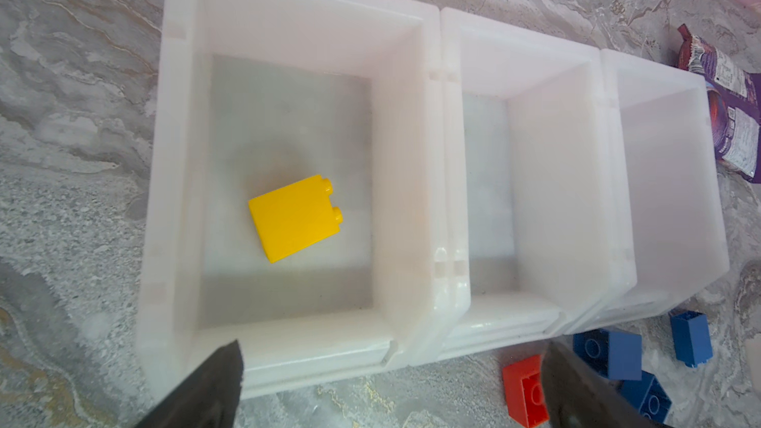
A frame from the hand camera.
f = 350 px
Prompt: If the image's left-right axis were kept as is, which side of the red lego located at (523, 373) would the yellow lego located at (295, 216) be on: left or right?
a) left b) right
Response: a

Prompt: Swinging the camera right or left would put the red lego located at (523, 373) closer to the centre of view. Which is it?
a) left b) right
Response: b

